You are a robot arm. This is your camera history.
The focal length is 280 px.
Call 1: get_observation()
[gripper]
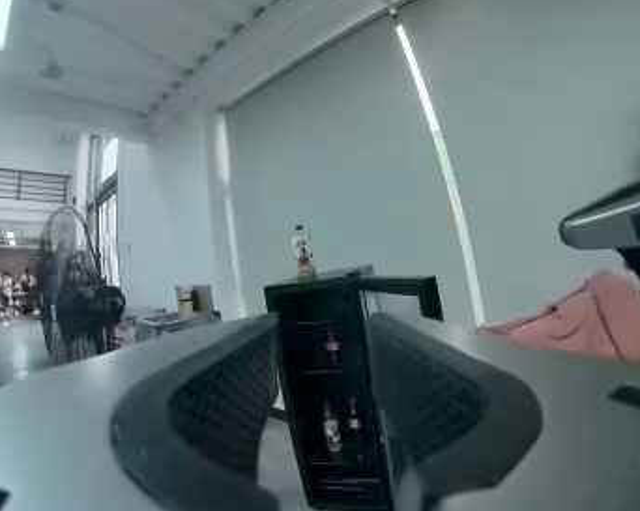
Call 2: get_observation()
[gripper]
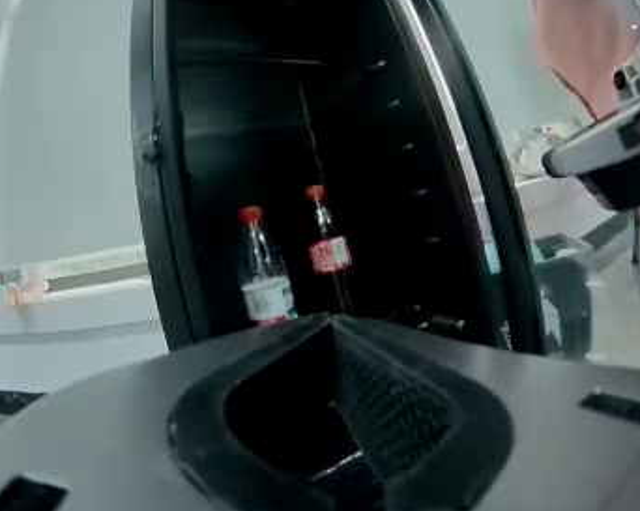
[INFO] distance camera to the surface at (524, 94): 1.09 meters
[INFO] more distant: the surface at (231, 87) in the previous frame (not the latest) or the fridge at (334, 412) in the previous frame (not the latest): the surface at (231, 87) in the previous frame (not the latest)
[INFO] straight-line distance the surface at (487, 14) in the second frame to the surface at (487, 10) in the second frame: 0.03 meters
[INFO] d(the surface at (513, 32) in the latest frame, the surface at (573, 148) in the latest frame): 1.68 meters
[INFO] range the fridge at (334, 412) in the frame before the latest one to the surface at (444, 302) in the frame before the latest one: 0.81 meters
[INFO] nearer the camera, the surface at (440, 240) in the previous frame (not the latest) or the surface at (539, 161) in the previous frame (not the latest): the surface at (539, 161) in the previous frame (not the latest)
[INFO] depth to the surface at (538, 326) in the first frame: 0.77 meters
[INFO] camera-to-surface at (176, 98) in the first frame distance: 2.57 meters
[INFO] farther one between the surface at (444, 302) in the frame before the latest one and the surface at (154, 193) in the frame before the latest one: the surface at (154, 193) in the frame before the latest one
